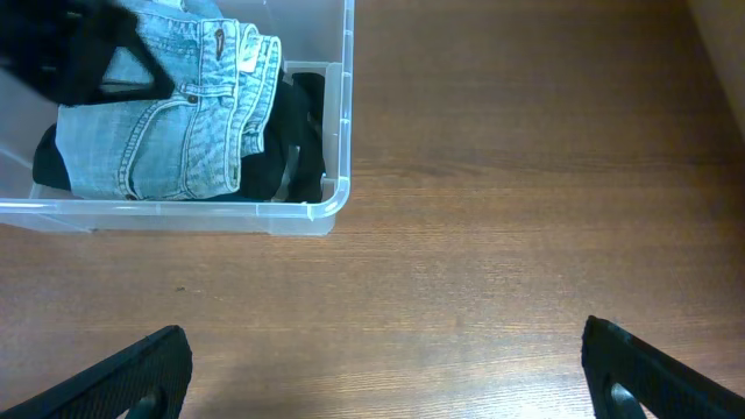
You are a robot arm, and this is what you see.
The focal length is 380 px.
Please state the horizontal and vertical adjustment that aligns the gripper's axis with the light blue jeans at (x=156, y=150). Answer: 19.8 cm left / 2.4 cm down.
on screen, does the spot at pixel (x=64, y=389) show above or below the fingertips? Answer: Below.
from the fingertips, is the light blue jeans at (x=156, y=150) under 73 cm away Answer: Yes.
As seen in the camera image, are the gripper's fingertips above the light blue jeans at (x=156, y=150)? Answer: No.
